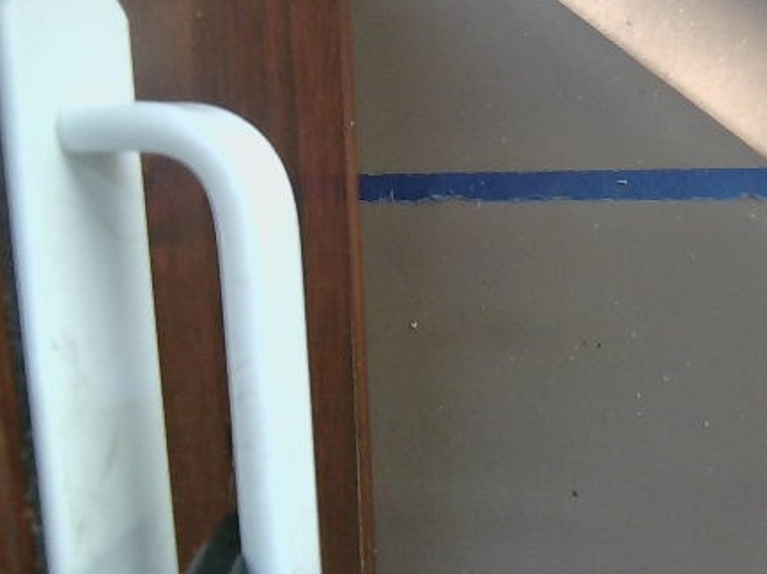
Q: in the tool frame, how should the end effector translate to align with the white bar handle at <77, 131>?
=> 0.068 m left, 0.075 m up
